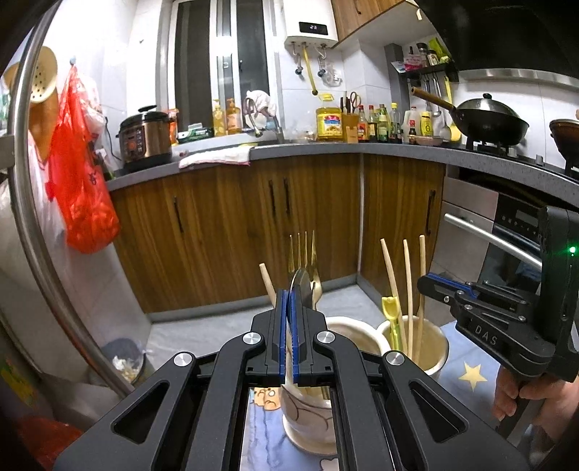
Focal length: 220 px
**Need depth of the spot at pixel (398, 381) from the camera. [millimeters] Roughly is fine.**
54 millimetres

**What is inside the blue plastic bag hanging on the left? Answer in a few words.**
The hanging bag is red, not blue.

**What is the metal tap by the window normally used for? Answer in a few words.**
Running water into the sink

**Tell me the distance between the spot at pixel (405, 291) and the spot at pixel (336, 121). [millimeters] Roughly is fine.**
1028 millimetres

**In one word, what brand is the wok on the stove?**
Unknown

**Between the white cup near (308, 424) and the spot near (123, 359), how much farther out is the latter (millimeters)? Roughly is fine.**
432 millimetres

